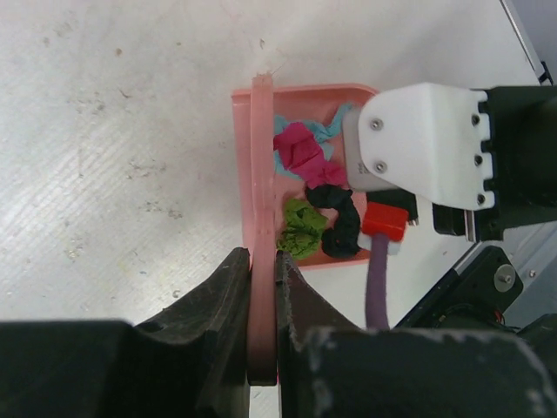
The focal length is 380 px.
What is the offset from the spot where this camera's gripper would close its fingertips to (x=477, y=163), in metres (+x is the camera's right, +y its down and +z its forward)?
(0.105, -0.042, 0.039)

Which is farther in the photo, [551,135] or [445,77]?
[445,77]

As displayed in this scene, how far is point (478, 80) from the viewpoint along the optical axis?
362 millimetres

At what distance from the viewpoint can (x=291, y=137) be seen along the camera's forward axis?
282mm

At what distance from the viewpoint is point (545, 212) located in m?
0.20

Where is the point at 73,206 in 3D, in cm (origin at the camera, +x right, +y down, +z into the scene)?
(-14.8, -0.2, 26.9)

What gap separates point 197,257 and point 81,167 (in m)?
0.11

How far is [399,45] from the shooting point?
332mm

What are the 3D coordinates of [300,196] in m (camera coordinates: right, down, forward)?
(0.018, -0.010, 0.309)

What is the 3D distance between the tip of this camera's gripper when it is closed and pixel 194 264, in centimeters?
16.6

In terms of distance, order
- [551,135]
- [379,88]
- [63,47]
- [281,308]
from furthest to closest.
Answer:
[379,88]
[63,47]
[551,135]
[281,308]

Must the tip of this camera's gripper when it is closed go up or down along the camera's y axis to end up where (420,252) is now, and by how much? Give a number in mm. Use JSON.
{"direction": "down", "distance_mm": 24}

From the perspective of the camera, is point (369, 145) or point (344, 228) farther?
point (344, 228)

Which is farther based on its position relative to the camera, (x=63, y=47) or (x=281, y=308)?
(x=63, y=47)

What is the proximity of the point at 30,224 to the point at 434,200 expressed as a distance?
0.860 ft

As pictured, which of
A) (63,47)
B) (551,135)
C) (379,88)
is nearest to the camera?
(551,135)

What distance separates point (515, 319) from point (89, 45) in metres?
0.49

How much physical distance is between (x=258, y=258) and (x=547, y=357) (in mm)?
260

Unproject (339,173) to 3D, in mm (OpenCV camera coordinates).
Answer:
(49, -28, 301)

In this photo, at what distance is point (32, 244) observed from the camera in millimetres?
264

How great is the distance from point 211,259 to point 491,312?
29.7 centimetres

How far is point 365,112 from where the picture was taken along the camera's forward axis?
17.8cm

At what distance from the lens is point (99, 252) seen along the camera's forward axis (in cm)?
27.8

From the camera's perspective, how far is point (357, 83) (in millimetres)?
324

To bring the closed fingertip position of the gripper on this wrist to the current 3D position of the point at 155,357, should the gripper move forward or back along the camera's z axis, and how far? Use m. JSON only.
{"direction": "back", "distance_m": 0.109}

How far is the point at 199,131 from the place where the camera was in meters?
0.29
